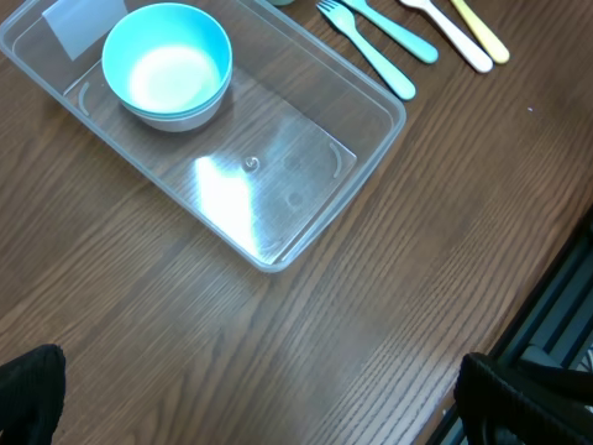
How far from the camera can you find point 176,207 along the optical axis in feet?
1.300

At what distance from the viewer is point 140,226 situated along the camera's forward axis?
38.7 cm

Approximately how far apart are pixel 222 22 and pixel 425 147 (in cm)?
25.0

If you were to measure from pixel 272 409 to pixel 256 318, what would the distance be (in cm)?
8.3

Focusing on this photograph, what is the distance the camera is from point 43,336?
13.78 inches

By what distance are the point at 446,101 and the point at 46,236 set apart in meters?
0.448

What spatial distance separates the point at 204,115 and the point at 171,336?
21.2 cm

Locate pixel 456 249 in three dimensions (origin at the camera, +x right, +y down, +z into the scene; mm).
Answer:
(162, 27, 423)

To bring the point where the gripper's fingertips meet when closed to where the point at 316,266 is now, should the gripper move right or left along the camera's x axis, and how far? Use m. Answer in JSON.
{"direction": "right", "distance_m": 0.029}

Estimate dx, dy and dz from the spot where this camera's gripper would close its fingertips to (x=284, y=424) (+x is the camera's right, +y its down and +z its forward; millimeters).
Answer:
(-2, 149, 266)

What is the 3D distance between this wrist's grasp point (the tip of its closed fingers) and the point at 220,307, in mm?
294

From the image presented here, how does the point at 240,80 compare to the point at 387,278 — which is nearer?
the point at 387,278

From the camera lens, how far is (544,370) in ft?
1.221

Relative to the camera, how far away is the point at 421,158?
44.4 cm

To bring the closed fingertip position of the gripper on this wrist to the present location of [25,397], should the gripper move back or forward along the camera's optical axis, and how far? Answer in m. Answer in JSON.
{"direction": "back", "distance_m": 0.019}

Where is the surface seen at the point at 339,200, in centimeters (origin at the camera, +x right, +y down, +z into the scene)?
(3.2, -1.7, 31.4)

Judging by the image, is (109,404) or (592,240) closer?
(109,404)

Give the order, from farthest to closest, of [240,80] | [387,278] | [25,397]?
[240,80] > [387,278] > [25,397]

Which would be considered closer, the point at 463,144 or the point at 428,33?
the point at 463,144

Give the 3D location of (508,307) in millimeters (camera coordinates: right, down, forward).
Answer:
(209, 84, 415)

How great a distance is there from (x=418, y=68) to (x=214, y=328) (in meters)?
0.364

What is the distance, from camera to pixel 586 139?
0.474m

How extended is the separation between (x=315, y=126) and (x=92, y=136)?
23.7 centimetres

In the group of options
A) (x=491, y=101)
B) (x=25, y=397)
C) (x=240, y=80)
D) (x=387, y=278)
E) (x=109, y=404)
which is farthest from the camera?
(x=491, y=101)

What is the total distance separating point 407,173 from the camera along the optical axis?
43.7 cm

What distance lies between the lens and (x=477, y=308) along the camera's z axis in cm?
41.1

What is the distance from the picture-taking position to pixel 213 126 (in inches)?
16.64
